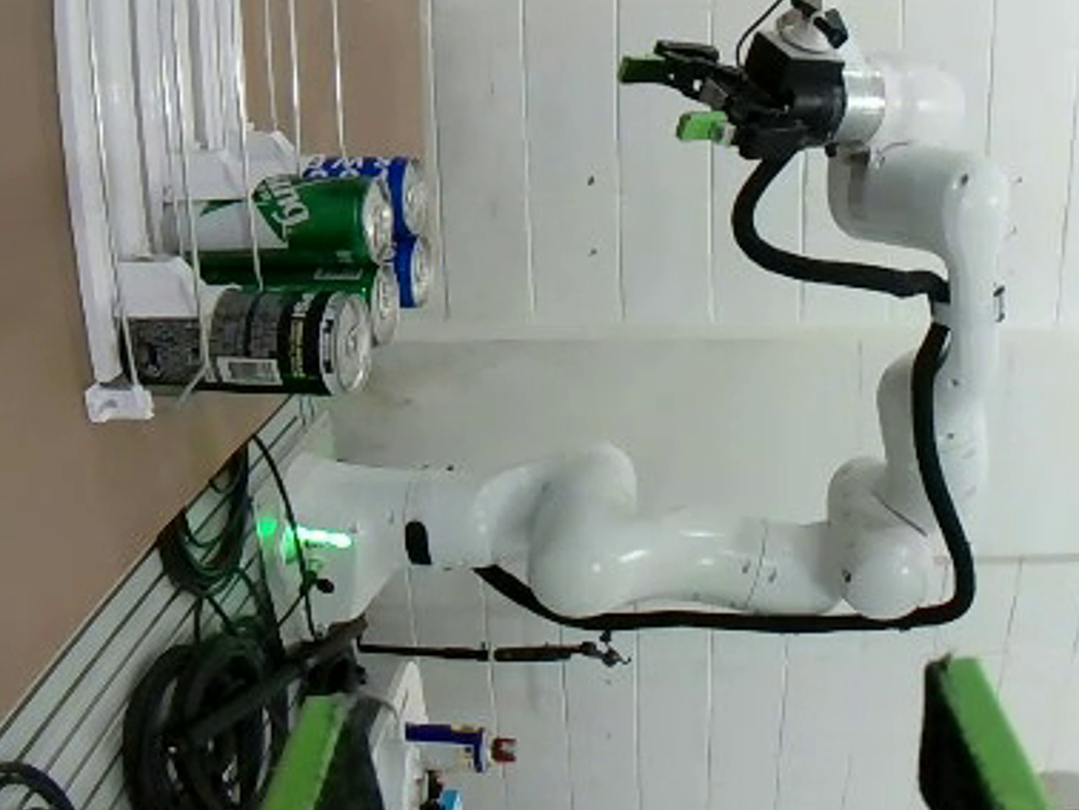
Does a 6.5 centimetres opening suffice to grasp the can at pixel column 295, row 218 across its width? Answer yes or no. Yes
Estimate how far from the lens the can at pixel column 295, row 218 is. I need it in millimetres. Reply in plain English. In camera coordinates, the can at pixel column 295, row 218 has a depth of 555 millimetres.
